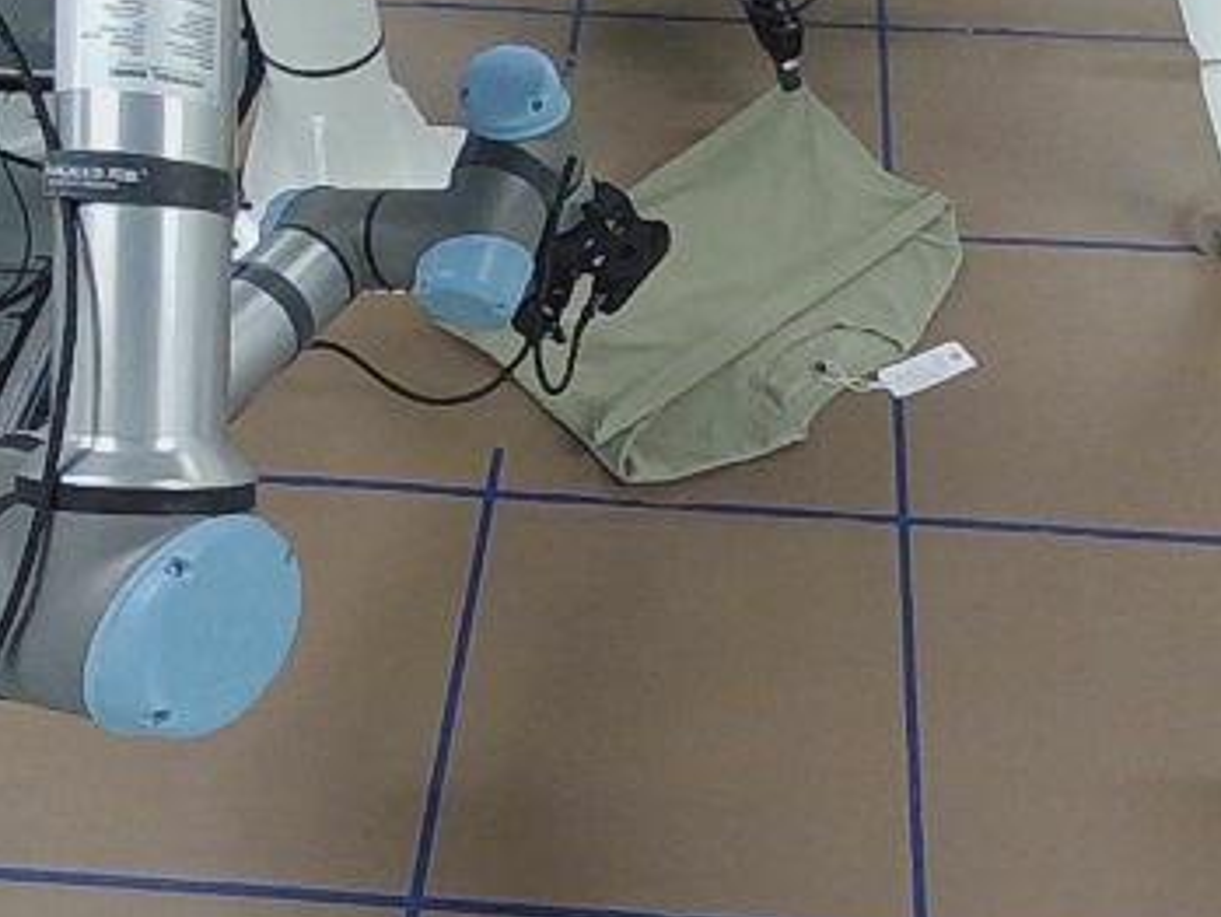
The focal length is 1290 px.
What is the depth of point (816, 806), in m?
1.06
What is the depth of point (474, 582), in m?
1.19
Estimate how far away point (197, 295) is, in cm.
63.6
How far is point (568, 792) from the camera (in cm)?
107.2
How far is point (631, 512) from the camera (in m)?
1.23
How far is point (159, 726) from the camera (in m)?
0.64
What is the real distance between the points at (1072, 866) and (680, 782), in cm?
32.2
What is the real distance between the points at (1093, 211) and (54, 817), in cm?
124.4
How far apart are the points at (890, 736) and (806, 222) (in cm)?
63.5
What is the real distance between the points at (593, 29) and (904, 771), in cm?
109.8
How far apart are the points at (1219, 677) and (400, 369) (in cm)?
84.3
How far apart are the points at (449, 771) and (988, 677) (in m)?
0.47
